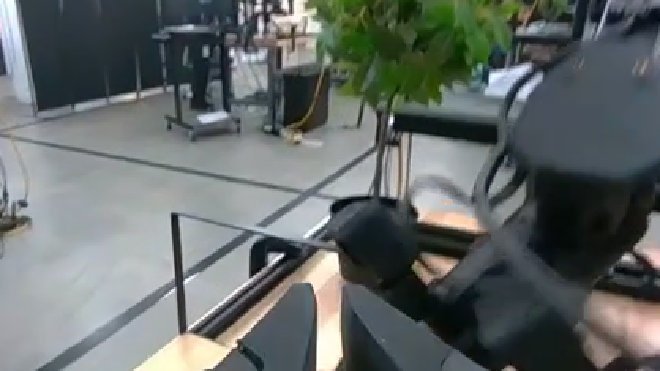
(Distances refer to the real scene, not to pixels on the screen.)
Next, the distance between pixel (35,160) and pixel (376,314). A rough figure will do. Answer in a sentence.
My estimate is 447 centimeters.
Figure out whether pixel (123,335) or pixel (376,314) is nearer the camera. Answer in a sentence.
The closer one is pixel (376,314).
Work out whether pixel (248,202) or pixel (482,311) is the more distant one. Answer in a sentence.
It would be pixel (248,202).
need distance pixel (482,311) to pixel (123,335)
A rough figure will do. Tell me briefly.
Close to 201 centimeters.
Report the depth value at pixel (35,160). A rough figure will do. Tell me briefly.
Roughly 388 centimeters.
